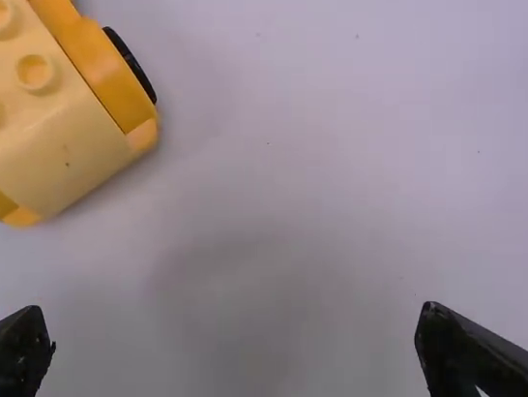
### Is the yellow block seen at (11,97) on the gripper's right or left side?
Left

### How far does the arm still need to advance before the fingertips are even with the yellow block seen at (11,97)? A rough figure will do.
0.02 meters

